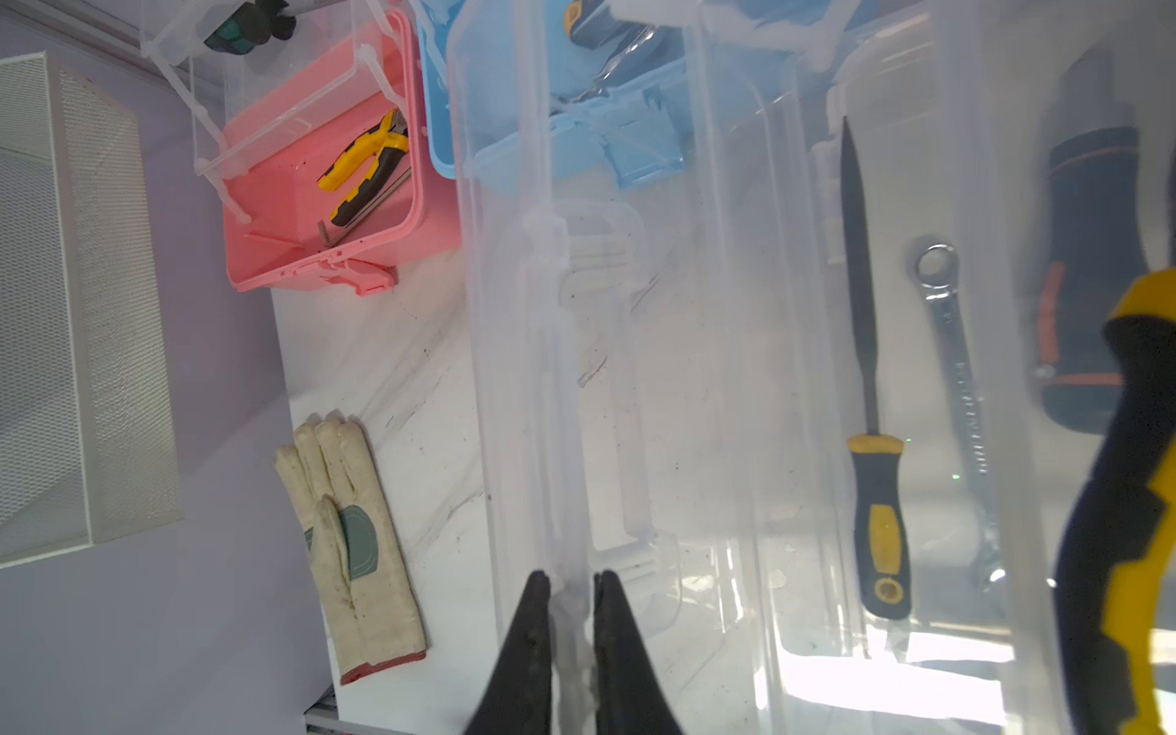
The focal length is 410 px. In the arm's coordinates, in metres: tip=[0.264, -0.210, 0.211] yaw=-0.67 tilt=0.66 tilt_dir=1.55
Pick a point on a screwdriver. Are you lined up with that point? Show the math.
Screwdriver: at (876, 450)
Where the gripper would land, going straight down: (579, 595)
Offset right in the image ≈ 0.092 m
Offset up in the image ≈ 0.010 m
Image right, in the arm's axes = (cos(yaw), sin(yaw)) = (cos(-0.67), sin(-0.67)) = (0.784, -0.621)
Image up, in the arm's axes = (-sin(yaw), cos(yaw)) = (0.621, 0.784)
Move = offset right × image right + offset up × image up = 0.092 × (0.784, -0.621) + 0.010 × (0.621, 0.784) = (0.078, -0.049) m
Target = tip + move = (0.264, -0.210) + (0.078, -0.049) = (0.342, -0.259) m
Distance to move = √(0.078² + (-0.049)²) = 0.092 m
Lined up (within 0.02 m)? 0.092 ≥ 0.02, so no
